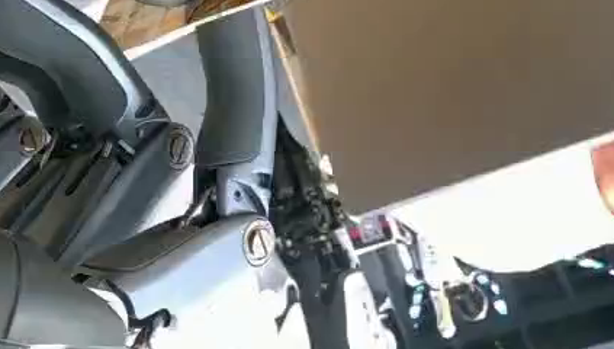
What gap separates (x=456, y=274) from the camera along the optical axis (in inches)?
163.50

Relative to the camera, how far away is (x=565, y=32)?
0.878ft

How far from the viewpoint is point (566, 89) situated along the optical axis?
0.850ft

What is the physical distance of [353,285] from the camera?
6.781 ft

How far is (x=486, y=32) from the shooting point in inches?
10.89

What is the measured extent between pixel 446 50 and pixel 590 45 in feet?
0.178

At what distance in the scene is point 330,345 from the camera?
198.7 cm

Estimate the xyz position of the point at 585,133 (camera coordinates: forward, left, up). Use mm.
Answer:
(251, -103, 16)

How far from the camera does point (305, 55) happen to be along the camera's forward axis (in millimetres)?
298

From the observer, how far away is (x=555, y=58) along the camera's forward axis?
26.5 cm

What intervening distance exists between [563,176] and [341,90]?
1.687ft

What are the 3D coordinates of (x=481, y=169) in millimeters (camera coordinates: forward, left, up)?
(257, -66, 3)

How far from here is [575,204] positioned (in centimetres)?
74.4

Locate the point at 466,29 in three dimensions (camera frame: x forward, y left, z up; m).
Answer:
(0.280, -0.068, 0.063)

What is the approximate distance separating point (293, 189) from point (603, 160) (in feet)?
4.915

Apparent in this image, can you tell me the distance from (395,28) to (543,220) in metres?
0.523

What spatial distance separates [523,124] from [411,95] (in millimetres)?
45
